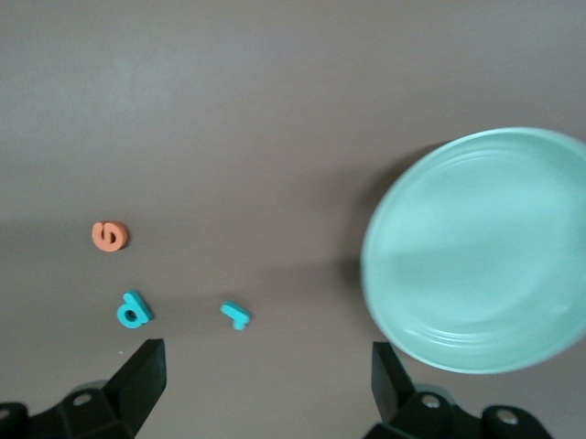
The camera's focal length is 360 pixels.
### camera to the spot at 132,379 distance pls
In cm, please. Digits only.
11.9

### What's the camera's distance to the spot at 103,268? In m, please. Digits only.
0.305

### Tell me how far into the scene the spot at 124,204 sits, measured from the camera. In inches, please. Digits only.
11.4

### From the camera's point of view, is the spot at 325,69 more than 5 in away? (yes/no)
Yes

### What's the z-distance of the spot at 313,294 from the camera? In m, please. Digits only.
0.305

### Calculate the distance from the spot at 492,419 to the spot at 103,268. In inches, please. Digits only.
11.9

